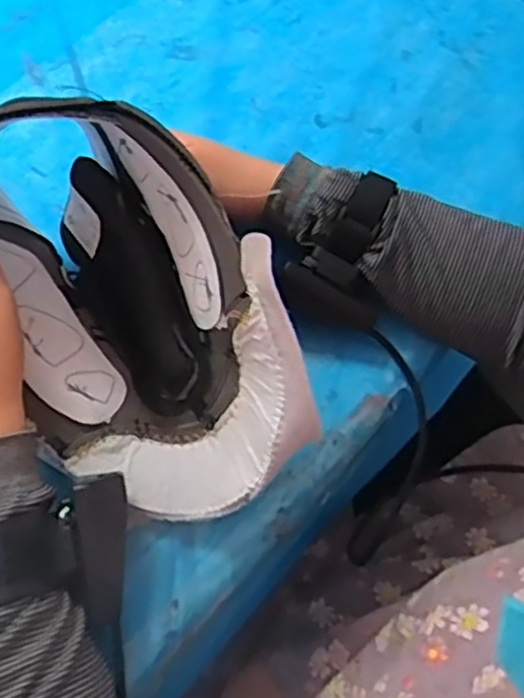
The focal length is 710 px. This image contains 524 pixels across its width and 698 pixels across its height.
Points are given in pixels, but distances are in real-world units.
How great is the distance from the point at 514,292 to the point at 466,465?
0.796 ft

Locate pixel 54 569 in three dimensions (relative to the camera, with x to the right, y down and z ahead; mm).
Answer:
(-108, 109, 388)

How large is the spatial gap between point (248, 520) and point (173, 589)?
57 mm

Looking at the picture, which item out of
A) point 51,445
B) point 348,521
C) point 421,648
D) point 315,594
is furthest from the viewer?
point 348,521

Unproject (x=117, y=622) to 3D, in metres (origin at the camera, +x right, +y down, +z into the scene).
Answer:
(-0.080, 0.143, 0.421)

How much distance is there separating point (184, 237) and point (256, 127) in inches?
8.16

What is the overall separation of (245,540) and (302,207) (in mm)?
207

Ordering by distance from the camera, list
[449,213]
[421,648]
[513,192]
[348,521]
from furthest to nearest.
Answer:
[348,521], [513,192], [449,213], [421,648]

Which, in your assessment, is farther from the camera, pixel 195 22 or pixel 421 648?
pixel 195 22

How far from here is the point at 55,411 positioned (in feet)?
1.424

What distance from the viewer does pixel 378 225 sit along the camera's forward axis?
0.470 metres

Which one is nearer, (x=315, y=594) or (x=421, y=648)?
(x=421, y=648)

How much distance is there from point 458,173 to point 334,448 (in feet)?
0.816

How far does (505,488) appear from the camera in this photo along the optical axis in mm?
661

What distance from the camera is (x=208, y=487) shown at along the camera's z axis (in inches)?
17.26

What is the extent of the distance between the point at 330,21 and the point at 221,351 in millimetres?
391

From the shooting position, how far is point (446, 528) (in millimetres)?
638

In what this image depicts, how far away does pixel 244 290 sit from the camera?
0.381 metres

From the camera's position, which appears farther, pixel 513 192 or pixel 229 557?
pixel 513 192

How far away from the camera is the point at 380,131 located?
1.914 ft

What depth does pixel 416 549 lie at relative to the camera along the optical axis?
0.628m

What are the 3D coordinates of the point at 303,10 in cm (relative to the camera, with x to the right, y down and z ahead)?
(4.3, -32.7, 64.4)

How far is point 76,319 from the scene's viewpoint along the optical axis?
456mm
